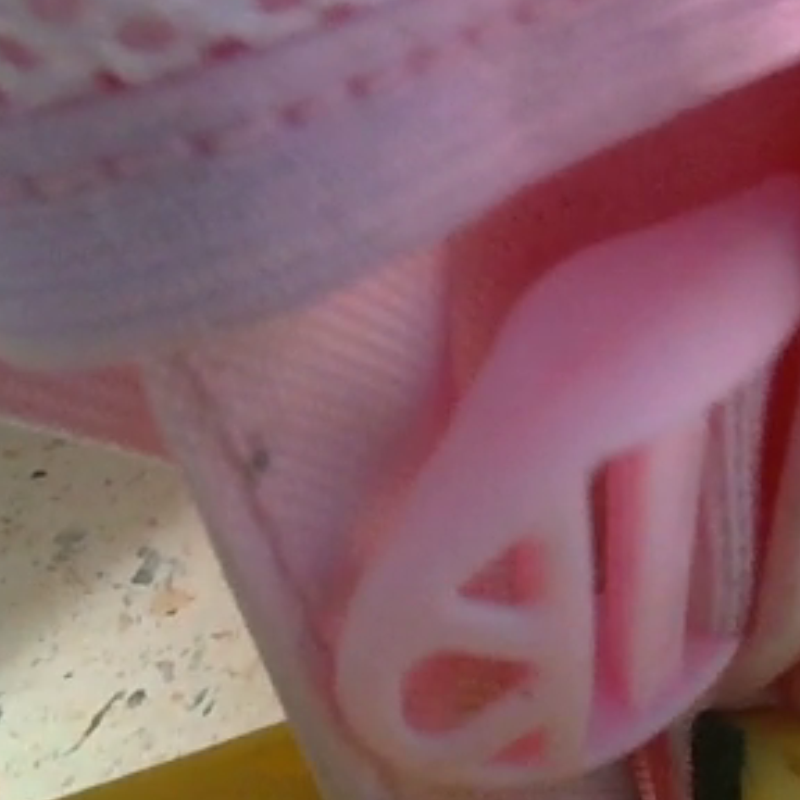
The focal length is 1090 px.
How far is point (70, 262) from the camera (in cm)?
4.7
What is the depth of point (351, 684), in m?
0.056
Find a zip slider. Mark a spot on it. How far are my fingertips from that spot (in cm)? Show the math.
Where the fingertips would meet: at (553, 756), depth ~ 9.3 cm
Zip slider: at (529, 637), depth ~ 5.8 cm
Forward = object depth - fingertip depth = 5.8 - 9.3 = -3.5 cm
Right of the fingertips ~ -0.2 cm
Down from the fingertips ~ -1.9 cm
Distance = sqrt(forward**2 + right**2 + down**2) = sqrt((-3.5)**2 + (-0.2)**2 + (-1.9)**2) = 4.0 cm
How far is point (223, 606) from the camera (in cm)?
12.3
